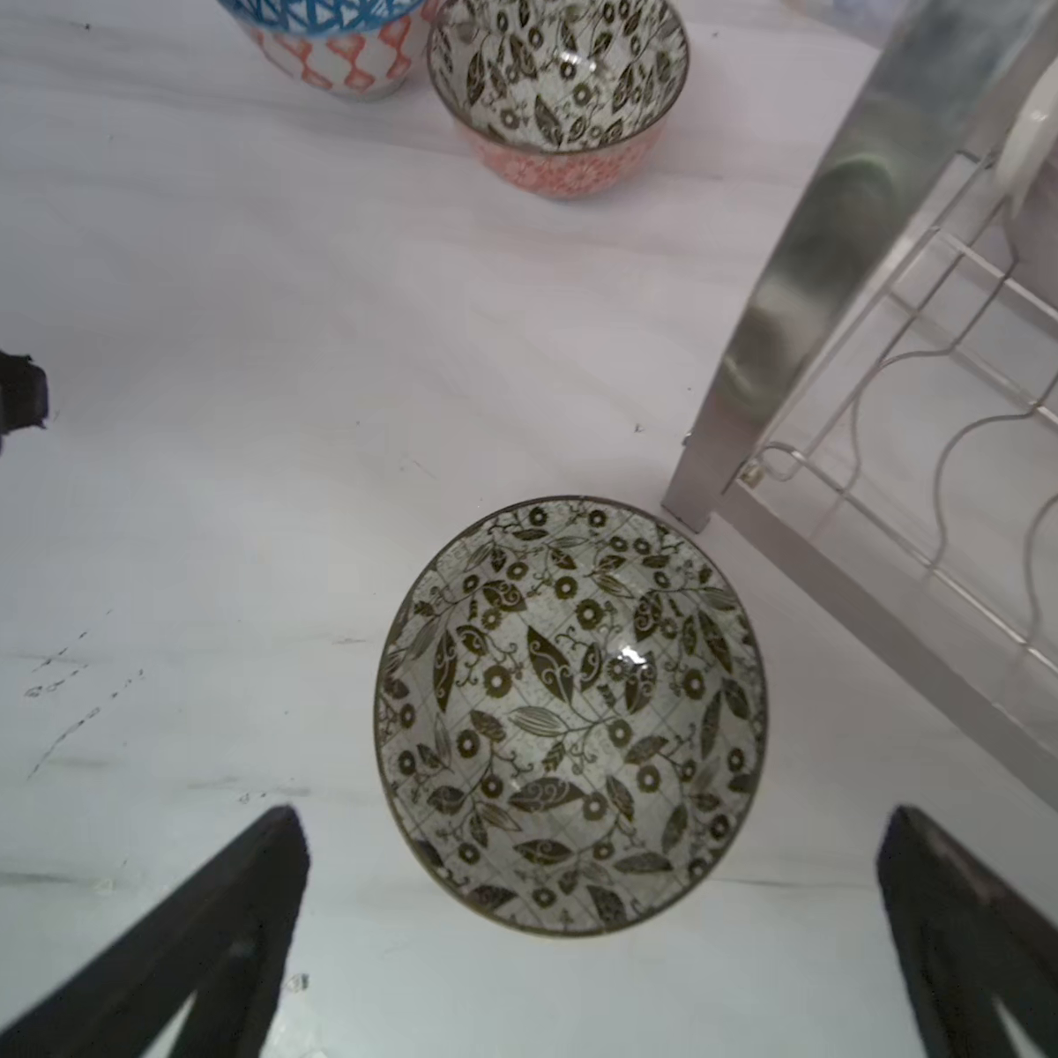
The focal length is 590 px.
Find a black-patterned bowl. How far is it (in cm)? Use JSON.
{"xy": [571, 699], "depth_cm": 22.8}
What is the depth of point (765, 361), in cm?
14.8
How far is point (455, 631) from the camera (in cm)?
21.1
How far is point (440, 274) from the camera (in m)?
0.29
